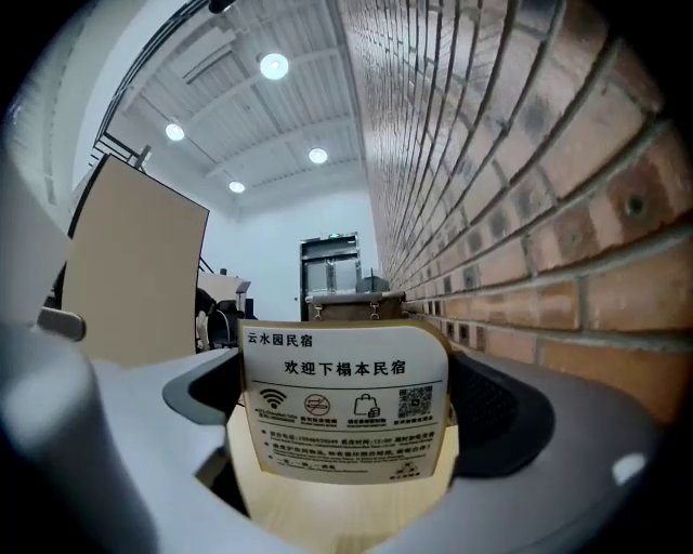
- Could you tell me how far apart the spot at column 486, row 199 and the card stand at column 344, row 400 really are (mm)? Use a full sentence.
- The distance from the spot at column 486, row 199 to the card stand at column 344, row 400 is 318 mm.
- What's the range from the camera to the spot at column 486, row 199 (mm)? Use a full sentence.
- From the look of it, the spot at column 486, row 199 is 199 mm from the camera.
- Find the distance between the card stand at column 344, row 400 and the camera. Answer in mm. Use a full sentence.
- The distance between the lens and the card stand at column 344, row 400 is 69 mm.
